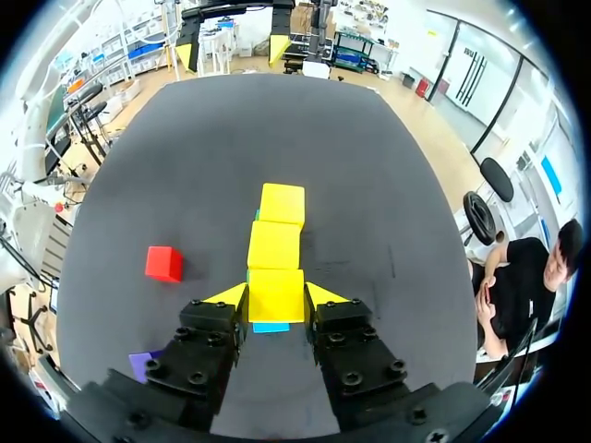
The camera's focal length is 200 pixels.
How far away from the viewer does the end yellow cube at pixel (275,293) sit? 102 millimeters
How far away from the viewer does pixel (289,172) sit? 263 millimeters
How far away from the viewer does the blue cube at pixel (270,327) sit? 151 millimeters
